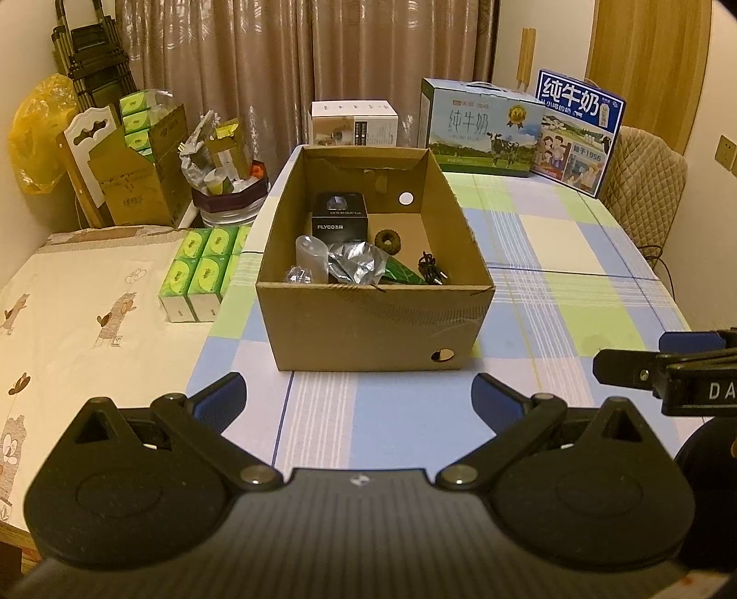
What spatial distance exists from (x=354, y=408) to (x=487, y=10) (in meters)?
1.682

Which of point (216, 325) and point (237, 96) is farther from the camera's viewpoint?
point (237, 96)

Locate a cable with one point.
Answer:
[430,272]

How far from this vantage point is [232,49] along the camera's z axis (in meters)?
1.278

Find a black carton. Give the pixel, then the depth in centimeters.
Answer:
(340,221), 47.9 centimeters

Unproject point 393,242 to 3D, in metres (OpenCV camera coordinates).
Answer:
(0.051, -0.078, 0.528)

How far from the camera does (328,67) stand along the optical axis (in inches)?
53.19

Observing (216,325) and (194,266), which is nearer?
(216,325)

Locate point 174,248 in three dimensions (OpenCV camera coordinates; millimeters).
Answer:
(-590, -140, 976)

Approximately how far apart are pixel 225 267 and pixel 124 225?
2.222ft

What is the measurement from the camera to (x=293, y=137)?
163.4 centimetres

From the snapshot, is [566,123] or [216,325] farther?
[566,123]

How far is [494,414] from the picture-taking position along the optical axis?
0.114m

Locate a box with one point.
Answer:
(372, 323)

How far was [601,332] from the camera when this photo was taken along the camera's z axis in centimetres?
41.8

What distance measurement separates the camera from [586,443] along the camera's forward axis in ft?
0.198

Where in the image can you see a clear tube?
[312, 258]

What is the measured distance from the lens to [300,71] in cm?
133.6

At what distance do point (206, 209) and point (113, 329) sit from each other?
59.3cm

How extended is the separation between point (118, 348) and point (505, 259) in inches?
35.06

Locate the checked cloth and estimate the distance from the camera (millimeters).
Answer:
[405, 414], 341 millimeters

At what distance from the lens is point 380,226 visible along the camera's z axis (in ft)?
1.908

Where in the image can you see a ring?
[386, 241]
